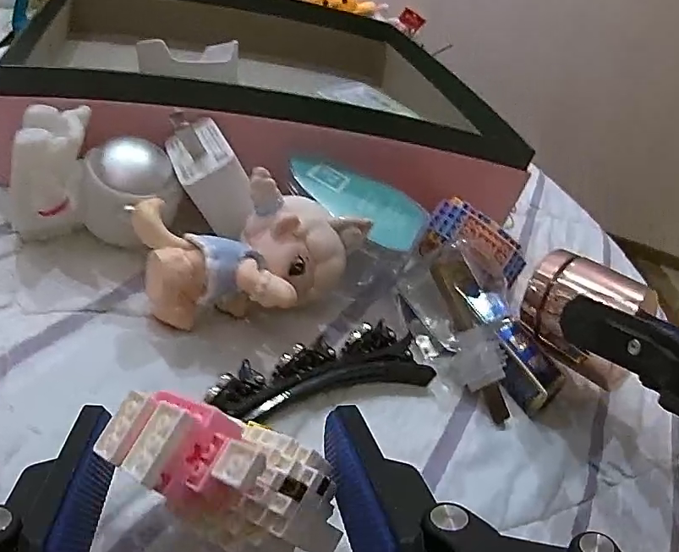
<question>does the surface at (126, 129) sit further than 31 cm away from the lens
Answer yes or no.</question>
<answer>No.</answer>
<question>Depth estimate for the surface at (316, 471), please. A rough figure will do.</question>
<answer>The photo places the surface at (316, 471) at a depth of 10 cm.</answer>
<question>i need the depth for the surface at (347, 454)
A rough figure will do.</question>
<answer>The camera is separated from the surface at (347, 454) by 10 cm.</answer>
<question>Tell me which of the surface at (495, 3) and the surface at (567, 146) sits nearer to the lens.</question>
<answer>The surface at (495, 3) and the surface at (567, 146) differ in depth, and the closer of them is the surface at (495, 3).</answer>
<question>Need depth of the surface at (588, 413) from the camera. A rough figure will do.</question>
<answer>The depth of the surface at (588, 413) is 22 cm.</answer>
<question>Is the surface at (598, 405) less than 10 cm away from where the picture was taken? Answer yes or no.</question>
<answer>No.</answer>
